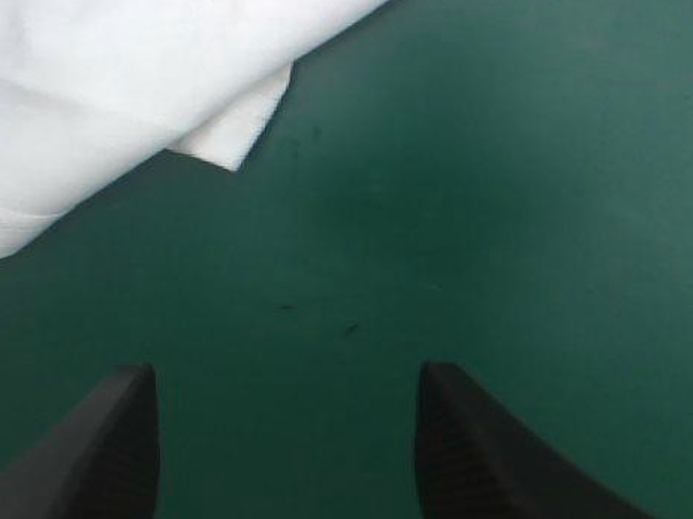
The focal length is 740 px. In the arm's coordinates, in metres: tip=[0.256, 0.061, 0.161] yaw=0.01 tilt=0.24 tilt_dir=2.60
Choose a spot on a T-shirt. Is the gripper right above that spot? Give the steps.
T-shirt: at (2, 51)
Going straight down, the gripper lands at: (342, 265)
Offset right in the image ≈ -0.096 m
Offset up in the image ≈ 0.055 m
Image right, in the arm's axes = (cos(yaw), sin(yaw)) = (cos(0.01), sin(0.01)) = (1.000, 0.010)
Image up, in the arm's axes = (-sin(yaw), cos(yaw)) = (-0.010, 1.000)
Move = offset right · image right + offset up · image up = -0.096 · (1.000, 0.010) + 0.055 · (-0.010, 1.000) = (-0.097, 0.054) m
Target = tip + move = (0.256, 0.061) + (-0.097, 0.054) = (0.159, 0.115) m
Length of the move = √((-0.097)² + 0.054²) = 0.111 m
Lined up (within 0.02 m)? 0.111 ≥ 0.02, so no
